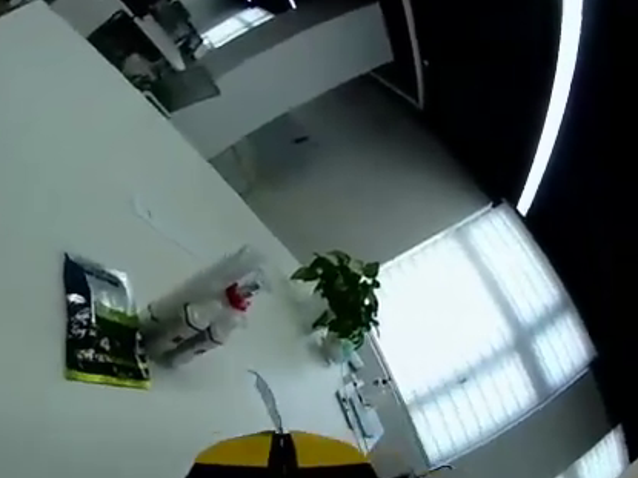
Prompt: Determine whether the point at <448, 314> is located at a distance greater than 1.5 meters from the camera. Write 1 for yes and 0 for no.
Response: 1

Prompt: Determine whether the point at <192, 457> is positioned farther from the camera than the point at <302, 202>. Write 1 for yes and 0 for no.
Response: 0

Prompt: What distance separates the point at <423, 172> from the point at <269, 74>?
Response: 1.7 meters

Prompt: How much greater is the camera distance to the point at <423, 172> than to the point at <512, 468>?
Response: 1.3 meters

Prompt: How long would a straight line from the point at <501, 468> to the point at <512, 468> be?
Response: 0.1 meters

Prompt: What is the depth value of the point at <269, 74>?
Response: 2.6 meters

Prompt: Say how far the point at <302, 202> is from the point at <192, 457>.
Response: 3.0 meters

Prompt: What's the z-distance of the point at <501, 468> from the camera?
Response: 1.8 meters

